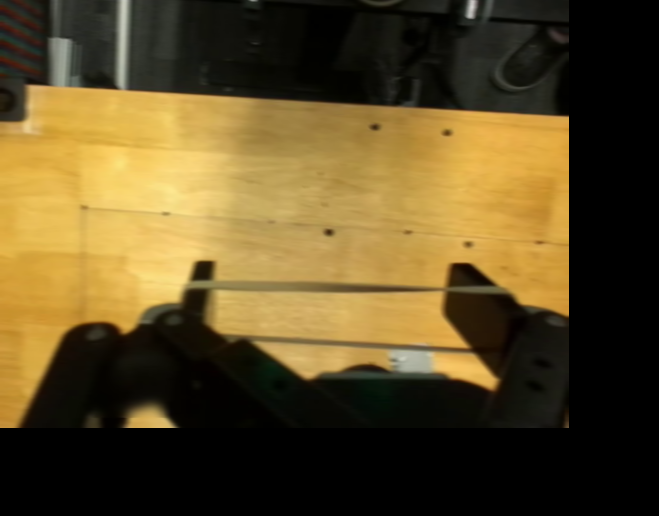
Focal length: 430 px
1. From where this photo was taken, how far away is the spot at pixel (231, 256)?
21 inches
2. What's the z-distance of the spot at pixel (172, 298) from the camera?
21 inches
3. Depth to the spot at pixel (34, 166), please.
21 inches
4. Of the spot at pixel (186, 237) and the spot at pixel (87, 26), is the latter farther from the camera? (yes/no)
yes
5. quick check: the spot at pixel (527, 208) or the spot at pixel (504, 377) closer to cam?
the spot at pixel (504, 377)
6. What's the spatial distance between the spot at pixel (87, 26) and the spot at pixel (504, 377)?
62 inches
